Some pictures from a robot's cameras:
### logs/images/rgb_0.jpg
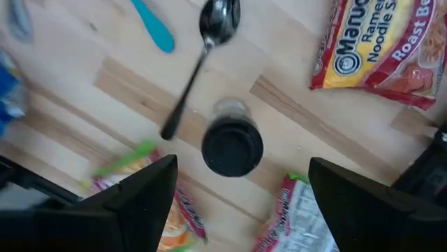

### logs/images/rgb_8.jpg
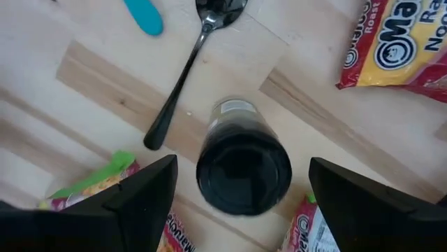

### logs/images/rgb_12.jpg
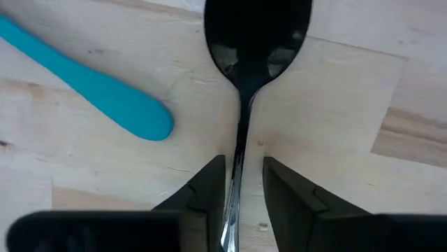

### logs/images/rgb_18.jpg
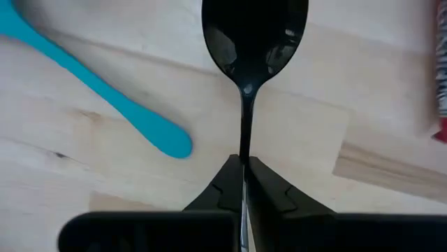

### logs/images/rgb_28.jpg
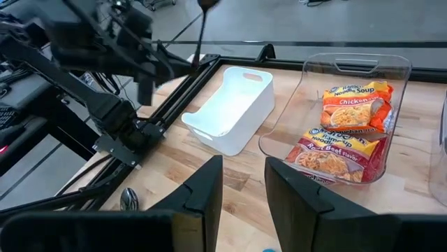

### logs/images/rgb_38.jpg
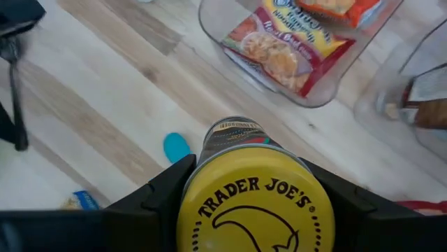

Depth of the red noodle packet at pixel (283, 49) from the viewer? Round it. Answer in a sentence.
From the lens, the red noodle packet at pixel (283, 49) is about 0.28m away.

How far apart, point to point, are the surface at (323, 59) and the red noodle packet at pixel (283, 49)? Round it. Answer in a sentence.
Between the surface at (323, 59) and the red noodle packet at pixel (283, 49), the distance is 0.06m.

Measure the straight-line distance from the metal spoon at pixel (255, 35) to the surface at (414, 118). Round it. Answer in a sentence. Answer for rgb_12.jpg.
In the real scene, the metal spoon at pixel (255, 35) and the surface at (414, 118) are separated by 0.08m, point to point.

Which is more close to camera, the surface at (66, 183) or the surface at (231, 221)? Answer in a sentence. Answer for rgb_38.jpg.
Of the surface at (66, 183) and the surface at (231, 221), the one in front from the camera's view is the surface at (231, 221).

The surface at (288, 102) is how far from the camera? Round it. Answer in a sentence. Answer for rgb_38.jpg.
The photo places the surface at (288, 102) at a depth of 0.34m.

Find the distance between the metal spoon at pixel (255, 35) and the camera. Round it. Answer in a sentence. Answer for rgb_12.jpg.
From where the picture was taken, the metal spoon at pixel (255, 35) is about 0.09m away.

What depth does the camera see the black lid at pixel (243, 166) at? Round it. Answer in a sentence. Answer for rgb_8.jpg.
The estimated depth of the black lid at pixel (243, 166) from the camera is 0.10m.

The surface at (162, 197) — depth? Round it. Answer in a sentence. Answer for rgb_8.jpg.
The distance between the lens and the surface at (162, 197) is 0.09m.

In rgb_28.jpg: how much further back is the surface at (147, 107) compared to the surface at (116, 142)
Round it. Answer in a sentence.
The depth of the surface at (147, 107) minus the depth of the surface at (116, 142) comes out to 0.12m.

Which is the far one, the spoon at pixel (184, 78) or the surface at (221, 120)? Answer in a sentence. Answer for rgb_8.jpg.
Between the spoon at pixel (184, 78) and the surface at (221, 120), the one lying at greater depth is the spoon at pixel (184, 78).

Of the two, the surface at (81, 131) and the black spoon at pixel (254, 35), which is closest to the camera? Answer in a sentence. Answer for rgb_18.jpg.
Of the surface at (81, 131) and the black spoon at pixel (254, 35), the lower depth value goes to the black spoon at pixel (254, 35).

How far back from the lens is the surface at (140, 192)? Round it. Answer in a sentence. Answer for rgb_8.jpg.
Along the camera's viewing axis, the surface at (140, 192) is 0.07m out.

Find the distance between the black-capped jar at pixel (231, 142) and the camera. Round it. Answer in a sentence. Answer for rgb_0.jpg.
The black-capped jar at pixel (231, 142) appears at a camera distance of 0.16m.

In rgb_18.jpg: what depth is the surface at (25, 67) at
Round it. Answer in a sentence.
The surface at (25, 67) lies at roughly 0.14m from the camera.

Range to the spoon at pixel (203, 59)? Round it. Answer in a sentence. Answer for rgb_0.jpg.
The z-distance from the camera to the spoon at pixel (203, 59) is 0.25m.

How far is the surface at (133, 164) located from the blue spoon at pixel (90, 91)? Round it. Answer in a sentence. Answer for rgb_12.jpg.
Between the surface at (133, 164) and the blue spoon at pixel (90, 91), the distance is 0.04m.

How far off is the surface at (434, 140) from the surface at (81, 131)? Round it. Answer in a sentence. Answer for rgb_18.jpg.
A string stretched from the surface at (81, 131) to the surface at (434, 140) would measure 0.23m.

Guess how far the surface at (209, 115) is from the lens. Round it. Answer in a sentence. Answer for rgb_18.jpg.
Relative to the camera, the surface at (209, 115) sits at a depth of 0.14m.

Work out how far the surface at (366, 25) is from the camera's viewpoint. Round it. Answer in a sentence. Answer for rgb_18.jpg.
The z-distance from the camera to the surface at (366, 25) is 0.14m.

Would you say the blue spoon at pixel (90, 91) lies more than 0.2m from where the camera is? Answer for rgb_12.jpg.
no

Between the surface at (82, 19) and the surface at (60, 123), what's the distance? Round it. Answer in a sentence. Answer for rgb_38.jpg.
Measured in 3D, the distance from the surface at (82, 19) to the surface at (60, 123) is 0.17m.

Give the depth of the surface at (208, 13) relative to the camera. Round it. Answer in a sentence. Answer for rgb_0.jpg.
The surface at (208, 13) is at a depth of 0.21m.

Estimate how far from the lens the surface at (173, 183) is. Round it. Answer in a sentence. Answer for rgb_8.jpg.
Seen from the camera, the surface at (173, 183) lies at a depth of 0.10m.

